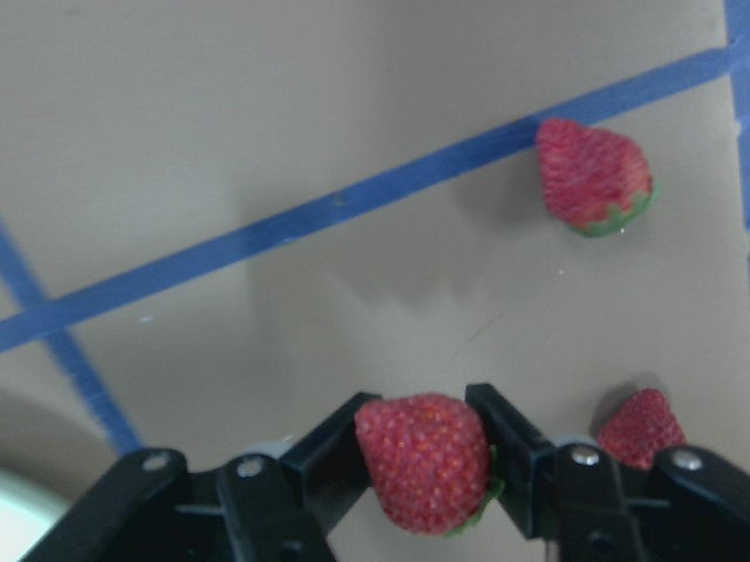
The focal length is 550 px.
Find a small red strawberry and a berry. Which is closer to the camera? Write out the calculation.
Small red strawberry: pixel (598, 182), depth ≈ 15.4 cm
Berry: pixel (423, 441), depth ≈ 12.1 cm
Comparison: 12.1 < 15.4
Closer: berry
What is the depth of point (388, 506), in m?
0.12
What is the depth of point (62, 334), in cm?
16.8
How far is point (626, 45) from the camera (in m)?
0.17
